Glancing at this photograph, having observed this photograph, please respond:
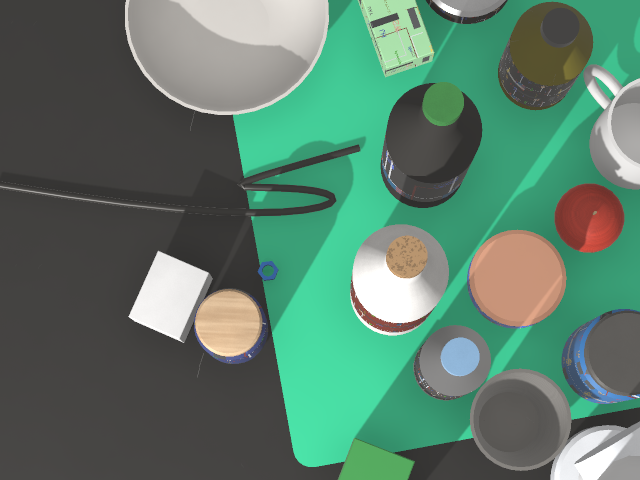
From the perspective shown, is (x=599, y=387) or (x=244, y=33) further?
(x=244, y=33)

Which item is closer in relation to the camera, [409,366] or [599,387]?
[599,387]

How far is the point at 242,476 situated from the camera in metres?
1.628

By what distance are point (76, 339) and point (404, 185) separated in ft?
1.079

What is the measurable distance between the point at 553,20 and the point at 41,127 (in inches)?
18.90

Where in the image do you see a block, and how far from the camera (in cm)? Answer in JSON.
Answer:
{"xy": [170, 296], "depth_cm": 159.3}

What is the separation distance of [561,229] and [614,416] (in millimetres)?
174

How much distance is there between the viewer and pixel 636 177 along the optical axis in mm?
1594

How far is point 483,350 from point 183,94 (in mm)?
364

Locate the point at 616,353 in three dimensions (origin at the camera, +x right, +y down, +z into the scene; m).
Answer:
(0.240, 0.092, 1.498)

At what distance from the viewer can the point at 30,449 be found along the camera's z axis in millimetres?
1632

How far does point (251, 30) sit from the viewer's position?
1.670m

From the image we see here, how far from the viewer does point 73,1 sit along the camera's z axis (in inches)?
66.12

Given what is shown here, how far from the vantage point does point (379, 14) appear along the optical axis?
5.367 feet

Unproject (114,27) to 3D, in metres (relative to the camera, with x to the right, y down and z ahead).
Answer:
(-0.186, -0.193, 1.676)

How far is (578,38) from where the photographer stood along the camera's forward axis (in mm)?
1515

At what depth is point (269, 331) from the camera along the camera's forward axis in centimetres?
164.3
